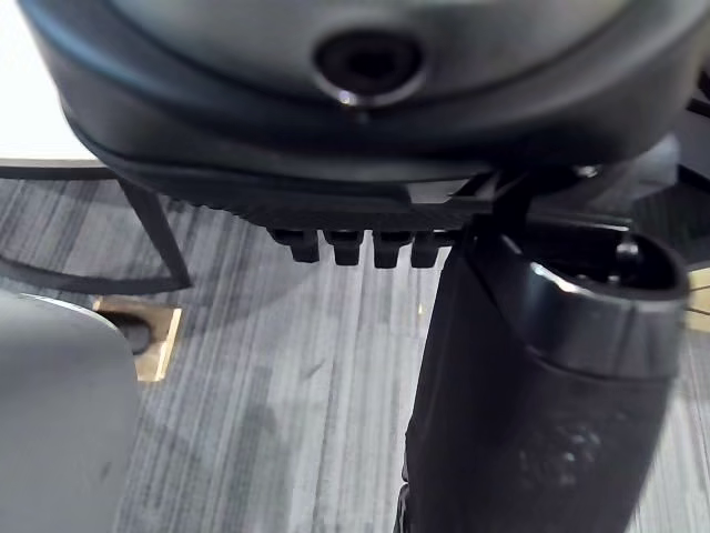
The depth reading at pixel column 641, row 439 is 4.8 centimetres.
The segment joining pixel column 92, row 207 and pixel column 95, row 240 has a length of 6.4 centimetres.
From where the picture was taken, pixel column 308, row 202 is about 6.6 centimetres away.
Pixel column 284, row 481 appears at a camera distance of 58.1 centimetres.
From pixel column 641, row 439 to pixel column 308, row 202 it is 6.7 centimetres.
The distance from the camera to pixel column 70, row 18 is 4.0 centimetres.
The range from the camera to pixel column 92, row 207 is 60.1 centimetres.
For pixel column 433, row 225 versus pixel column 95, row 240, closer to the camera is pixel column 433, row 225.
